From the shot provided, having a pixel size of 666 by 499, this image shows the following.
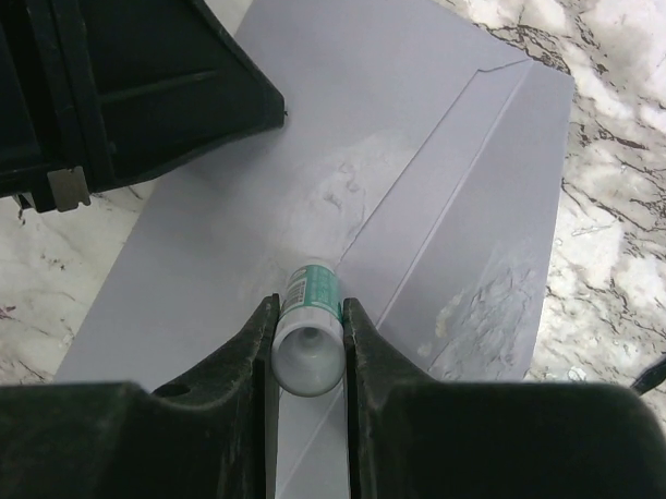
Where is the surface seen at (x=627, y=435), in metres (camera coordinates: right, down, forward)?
(0.022, 0.014, 0.031)

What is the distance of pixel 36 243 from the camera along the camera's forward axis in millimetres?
184

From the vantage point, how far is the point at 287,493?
0.186 m

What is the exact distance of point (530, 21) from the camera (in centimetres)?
17.2

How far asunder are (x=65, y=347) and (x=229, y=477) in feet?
0.512

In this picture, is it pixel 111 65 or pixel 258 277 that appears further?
pixel 258 277

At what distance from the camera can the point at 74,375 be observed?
0.186m

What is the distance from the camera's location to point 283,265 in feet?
0.591

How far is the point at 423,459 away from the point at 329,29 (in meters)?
0.174

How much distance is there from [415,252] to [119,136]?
11.6 centimetres

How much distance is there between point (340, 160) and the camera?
17.7 cm

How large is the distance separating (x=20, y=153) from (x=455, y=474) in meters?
0.094

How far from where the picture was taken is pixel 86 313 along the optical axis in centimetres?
18.5

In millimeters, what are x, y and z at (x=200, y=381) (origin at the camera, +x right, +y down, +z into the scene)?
(-25, 25, 79)

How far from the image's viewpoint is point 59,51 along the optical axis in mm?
92

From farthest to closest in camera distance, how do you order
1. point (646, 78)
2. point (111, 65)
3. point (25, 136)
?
point (646, 78), point (111, 65), point (25, 136)

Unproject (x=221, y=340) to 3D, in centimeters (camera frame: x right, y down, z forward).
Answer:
(-4.8, 3.9, 18.3)

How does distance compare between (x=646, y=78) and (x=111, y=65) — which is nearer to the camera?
(x=111, y=65)

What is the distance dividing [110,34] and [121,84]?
0.012 metres

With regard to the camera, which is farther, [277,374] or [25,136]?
[277,374]

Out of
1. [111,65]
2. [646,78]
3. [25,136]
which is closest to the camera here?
[25,136]

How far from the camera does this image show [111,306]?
0.604ft

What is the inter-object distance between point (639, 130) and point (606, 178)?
0.023 m
